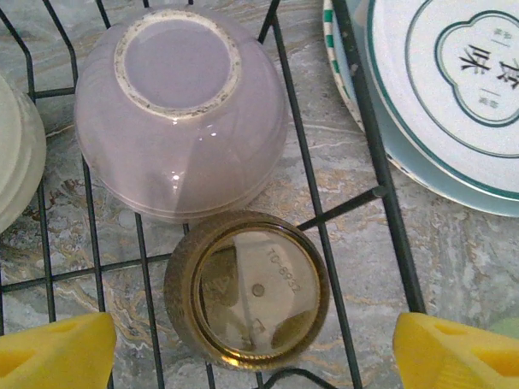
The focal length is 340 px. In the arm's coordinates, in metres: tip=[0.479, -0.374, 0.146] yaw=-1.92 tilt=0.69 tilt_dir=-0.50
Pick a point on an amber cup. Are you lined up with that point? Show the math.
Amber cup: at (247, 291)
Spot straight below the gripper: (248, 325)
Offset right in the image: about -0.001 m
Offset up in the image: about 0.011 m
Image right, in the arm's axes = (cos(yaw), sin(yaw)) = (cos(-1.92), sin(-1.92)) = (-0.342, -0.940)
Image up, in the arm's axes = (-sin(yaw), cos(yaw)) = (0.940, -0.342)
Move = offset right * image right + offset up * image up = -0.001 * (-0.342, -0.940) + 0.011 * (0.940, -0.342) = (0.011, -0.003) m
Target = tip + move = (0.479, -0.374) + (0.011, -0.003) = (0.490, -0.377) m
Length of the move = sqrt(0.011^2 + (-0.003)^2) = 0.011 m
Lined up (within 0.02 m)? 0.011 < 0.02, so yes
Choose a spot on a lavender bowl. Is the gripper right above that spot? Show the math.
Lavender bowl: at (181, 107)
Spot straight below the gripper: (248, 325)
Offset right in the image: about -0.026 m
Offset up in the image: about 0.082 m
Image right, in the arm's axes = (cos(yaw), sin(yaw)) = (cos(-1.92), sin(-1.92)) = (-0.342, -0.940)
Image up, in the arm's axes = (-sin(yaw), cos(yaw)) = (0.940, -0.342)
Move = offset right * image right + offset up * image up = -0.026 * (-0.342, -0.940) + 0.082 * (0.940, -0.342) = (0.086, -0.004) m
Target = tip + move = (0.479, -0.374) + (0.086, -0.004) = (0.565, -0.378) m
Length of the move = sqrt(0.086^2 + (-0.004)^2) = 0.086 m
Lined up (within 0.02 m)? 0.086 >= 0.02, so no
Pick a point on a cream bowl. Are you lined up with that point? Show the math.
Cream bowl: at (2, 154)
Spot straight below the gripper: (248, 325)
Offset right in the image: about -0.113 m
Offset up in the image: about 0.073 m
Image right, in the arm's axes = (cos(yaw), sin(yaw)) = (cos(-1.92), sin(-1.92)) = (-0.342, -0.940)
Image up, in the arm's axes = (-sin(yaw), cos(yaw)) = (0.940, -0.342)
Move = offset right * image right + offset up * image up = -0.113 * (-0.342, -0.940) + 0.073 * (0.940, -0.342) = (0.107, 0.081) m
Target = tip + move = (0.479, -0.374) + (0.107, 0.081) = (0.586, -0.293) m
Length of the move = sqrt(0.107^2 + 0.081^2) = 0.134 m
Lined up (within 0.02 m)? 0.134 >= 0.02, so no
